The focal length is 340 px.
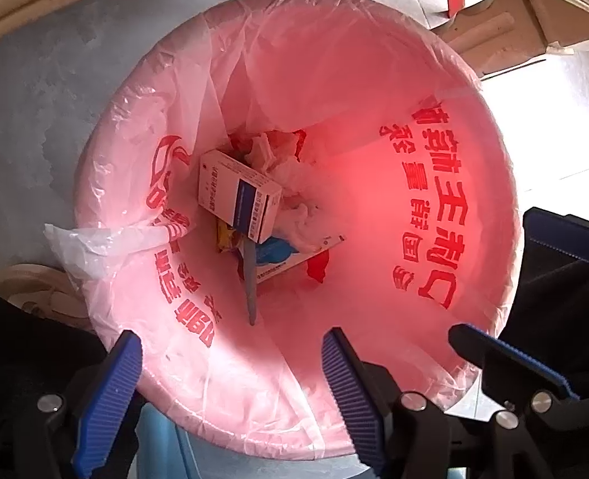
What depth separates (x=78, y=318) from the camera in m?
0.30

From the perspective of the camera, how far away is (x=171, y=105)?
161mm

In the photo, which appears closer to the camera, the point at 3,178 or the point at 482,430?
the point at 482,430

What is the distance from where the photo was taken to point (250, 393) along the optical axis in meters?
0.20

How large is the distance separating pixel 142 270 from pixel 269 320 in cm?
17.7

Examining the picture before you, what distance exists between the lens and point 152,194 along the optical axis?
208mm

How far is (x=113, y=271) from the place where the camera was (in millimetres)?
137

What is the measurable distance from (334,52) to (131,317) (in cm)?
19.0

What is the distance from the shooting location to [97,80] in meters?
0.35

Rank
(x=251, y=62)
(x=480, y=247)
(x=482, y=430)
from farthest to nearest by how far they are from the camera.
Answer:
(x=480, y=247) > (x=251, y=62) > (x=482, y=430)

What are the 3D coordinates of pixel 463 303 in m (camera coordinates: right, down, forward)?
(0.123, 0.044, 0.222)

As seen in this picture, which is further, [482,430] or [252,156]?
[252,156]

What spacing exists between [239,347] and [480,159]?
22.4 centimetres

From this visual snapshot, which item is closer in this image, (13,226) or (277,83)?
(277,83)

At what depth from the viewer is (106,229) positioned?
132 mm

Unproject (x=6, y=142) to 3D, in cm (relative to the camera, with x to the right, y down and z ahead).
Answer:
(-37.3, -13.7, 32.2)

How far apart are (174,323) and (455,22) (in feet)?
1.22

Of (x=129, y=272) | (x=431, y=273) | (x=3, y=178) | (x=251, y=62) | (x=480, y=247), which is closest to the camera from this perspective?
(x=129, y=272)

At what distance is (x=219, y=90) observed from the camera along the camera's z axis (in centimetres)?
19.3

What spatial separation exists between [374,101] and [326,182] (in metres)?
0.14

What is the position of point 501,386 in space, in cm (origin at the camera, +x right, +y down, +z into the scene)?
(7.6, 4.9, 9.7)

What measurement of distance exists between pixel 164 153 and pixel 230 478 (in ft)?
1.03

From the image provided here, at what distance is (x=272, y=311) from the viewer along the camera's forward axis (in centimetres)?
35.4
